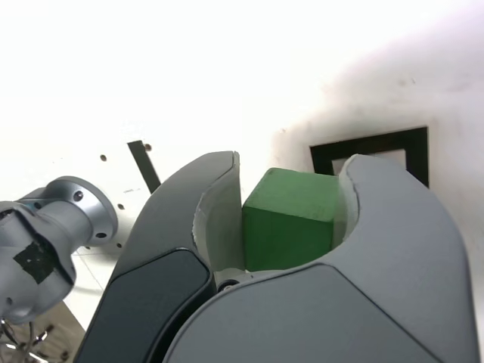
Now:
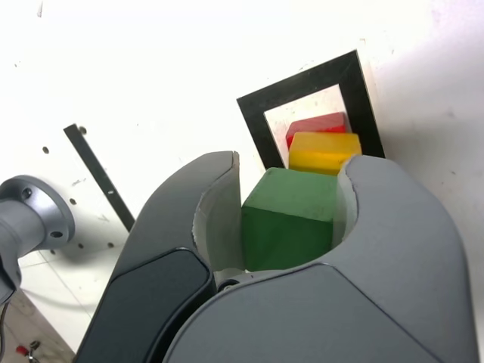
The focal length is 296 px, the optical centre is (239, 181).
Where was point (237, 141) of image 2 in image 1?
hidden
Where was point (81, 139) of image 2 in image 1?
[144, 154]
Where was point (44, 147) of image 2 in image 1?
[102, 155]
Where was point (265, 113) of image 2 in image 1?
[333, 161]
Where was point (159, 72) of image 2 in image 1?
[239, 110]
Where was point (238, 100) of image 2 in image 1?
[310, 147]
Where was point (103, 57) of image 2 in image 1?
[186, 87]
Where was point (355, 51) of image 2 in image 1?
[425, 126]
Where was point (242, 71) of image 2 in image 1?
[320, 124]
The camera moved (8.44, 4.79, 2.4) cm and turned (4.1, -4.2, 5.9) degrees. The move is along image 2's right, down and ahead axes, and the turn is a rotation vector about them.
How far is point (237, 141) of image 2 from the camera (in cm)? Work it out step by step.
In image 1: hidden, so can't triangulate
Depth by eye ≈ 26.3 cm
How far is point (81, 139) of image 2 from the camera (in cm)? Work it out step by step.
In image 1: (144, 154)
Lens distortion: small
Without the rotation = (144, 154) rotated by (-4.1, 4.2, -5.9) degrees = (166, 184)
Disparity in x = 166 - 81 = 85 px
Pixels from centre = 166 - 239 = -73 px
Depth = (focal length * move right - pixels from centre * move ahead) / disparity = (296 * 8.44 - (-73) * 2.4) / 85 = (2498.24 - (-175.2)) / 85 = 2673.44 / 85 = 31.5 cm
